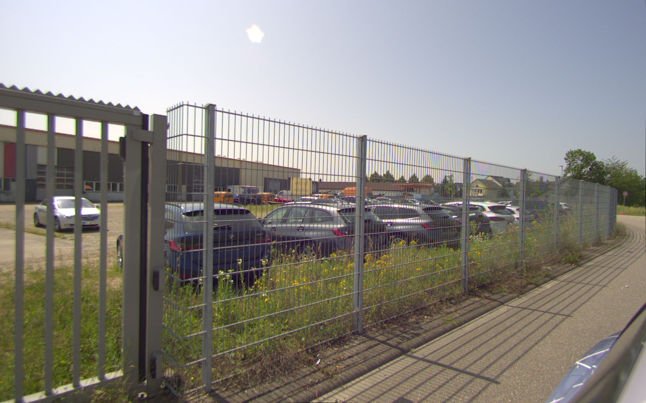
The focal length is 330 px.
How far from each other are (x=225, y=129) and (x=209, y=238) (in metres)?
2.68

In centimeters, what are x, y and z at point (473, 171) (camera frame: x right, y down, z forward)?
(244, -40, 526)

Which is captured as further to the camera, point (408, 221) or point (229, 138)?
point (408, 221)

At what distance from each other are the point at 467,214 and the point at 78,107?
16.5 ft

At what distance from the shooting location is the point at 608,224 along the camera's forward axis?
1272 centimetres

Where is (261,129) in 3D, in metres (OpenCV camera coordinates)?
(-0.46, -0.54, 2.73)

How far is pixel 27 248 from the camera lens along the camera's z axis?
2.07 metres

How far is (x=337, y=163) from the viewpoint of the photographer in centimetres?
330

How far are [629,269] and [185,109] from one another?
948 cm

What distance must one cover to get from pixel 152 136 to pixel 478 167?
4840 mm

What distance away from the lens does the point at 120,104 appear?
236 centimetres

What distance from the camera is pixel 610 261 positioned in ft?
27.3

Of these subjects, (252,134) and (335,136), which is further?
(335,136)

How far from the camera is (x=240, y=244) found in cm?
509

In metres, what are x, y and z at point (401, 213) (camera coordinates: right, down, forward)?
(1.01, 0.19, 4.08)

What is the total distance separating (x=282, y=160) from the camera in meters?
2.86

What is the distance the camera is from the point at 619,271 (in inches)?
281

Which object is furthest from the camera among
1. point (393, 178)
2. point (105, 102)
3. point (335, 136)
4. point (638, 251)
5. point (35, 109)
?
point (638, 251)

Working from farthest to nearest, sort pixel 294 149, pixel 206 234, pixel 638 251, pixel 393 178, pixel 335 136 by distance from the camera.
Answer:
pixel 638 251
pixel 206 234
pixel 393 178
pixel 335 136
pixel 294 149

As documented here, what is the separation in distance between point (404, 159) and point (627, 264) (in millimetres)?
7690

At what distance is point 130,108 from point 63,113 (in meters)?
0.39

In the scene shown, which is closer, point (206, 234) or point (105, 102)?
point (105, 102)

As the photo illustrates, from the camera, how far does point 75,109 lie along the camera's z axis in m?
2.17
